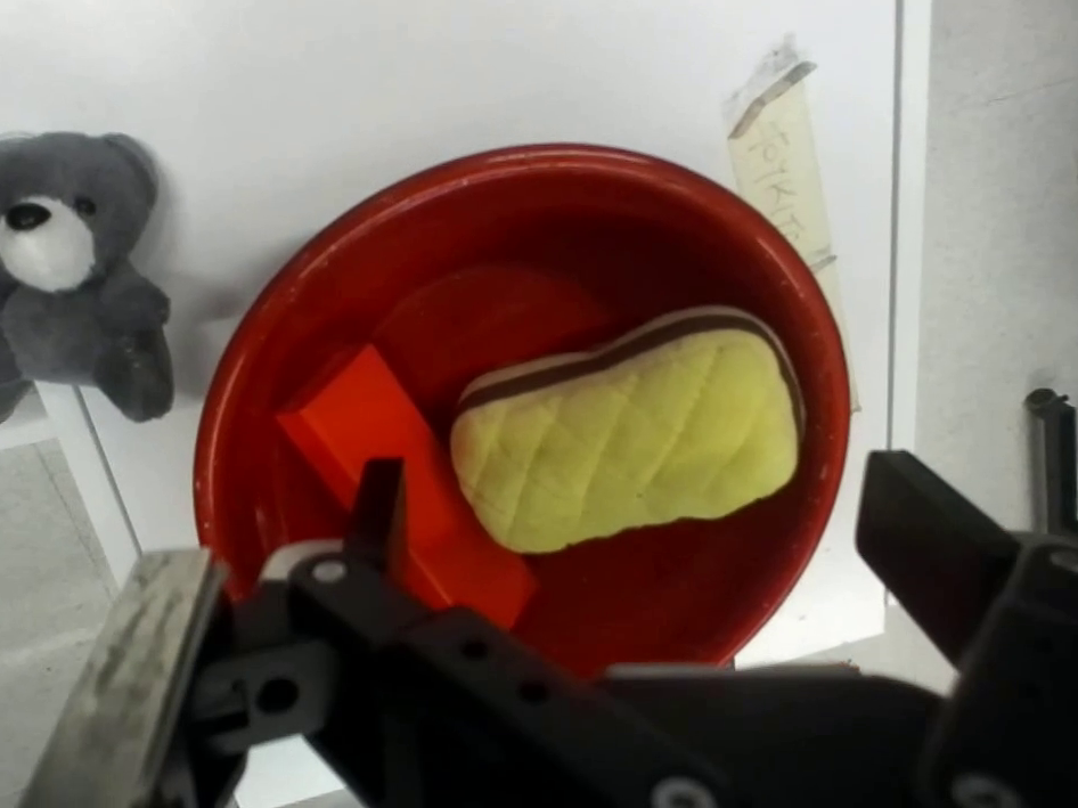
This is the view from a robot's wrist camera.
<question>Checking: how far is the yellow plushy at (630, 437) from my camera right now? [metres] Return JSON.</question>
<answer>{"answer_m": 0.196}</answer>
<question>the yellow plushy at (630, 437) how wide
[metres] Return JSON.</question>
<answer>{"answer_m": 0.047}</answer>
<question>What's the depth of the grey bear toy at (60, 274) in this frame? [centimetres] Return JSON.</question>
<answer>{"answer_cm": 17.5}</answer>
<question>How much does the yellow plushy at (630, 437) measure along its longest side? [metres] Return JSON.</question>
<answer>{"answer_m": 0.086}</answer>
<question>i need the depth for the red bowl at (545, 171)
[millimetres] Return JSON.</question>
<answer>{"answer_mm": 176}</answer>
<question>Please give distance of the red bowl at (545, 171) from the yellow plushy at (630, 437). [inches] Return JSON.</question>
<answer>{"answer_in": 2.5}</answer>
